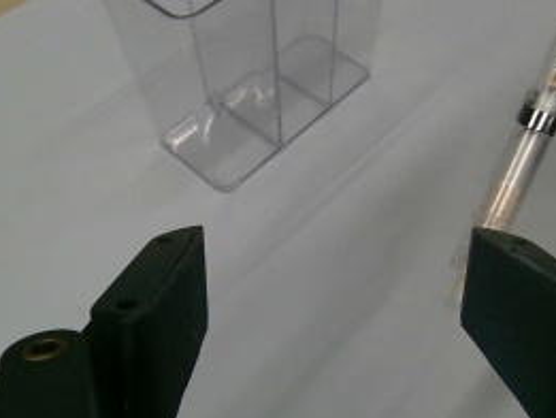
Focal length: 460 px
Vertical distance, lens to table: 20.2 cm
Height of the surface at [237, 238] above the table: 0.0 cm
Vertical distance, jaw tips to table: 10.3 cm
